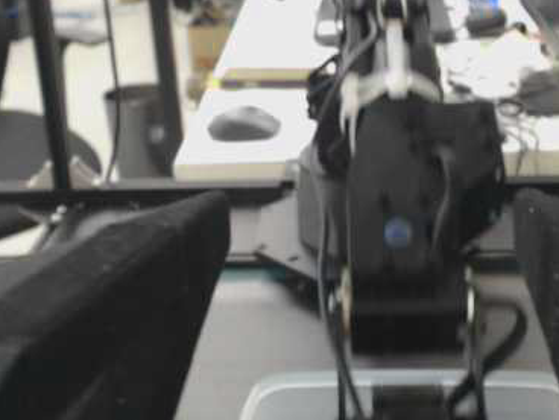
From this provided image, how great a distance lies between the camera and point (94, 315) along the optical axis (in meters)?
0.103

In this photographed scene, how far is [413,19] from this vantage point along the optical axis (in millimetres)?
545

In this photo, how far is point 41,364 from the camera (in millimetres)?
91

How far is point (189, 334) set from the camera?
0.139 metres

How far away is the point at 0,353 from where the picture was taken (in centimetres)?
8.7

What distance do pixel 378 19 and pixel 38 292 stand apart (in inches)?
18.15

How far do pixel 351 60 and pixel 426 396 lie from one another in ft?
0.621

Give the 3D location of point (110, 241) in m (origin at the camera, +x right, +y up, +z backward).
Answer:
(-0.021, -0.004, -0.124)

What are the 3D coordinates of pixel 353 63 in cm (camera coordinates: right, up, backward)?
(4.1, 8.2, -54.8)

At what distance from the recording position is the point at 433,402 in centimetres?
47.8

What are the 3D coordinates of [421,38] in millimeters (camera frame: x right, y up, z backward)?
(79, 95, -544)

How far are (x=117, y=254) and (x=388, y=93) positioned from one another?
411 mm

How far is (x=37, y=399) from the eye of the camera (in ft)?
0.298

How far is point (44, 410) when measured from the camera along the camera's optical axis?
0.304 ft

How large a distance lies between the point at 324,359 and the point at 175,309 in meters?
0.572

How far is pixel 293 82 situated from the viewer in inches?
54.15
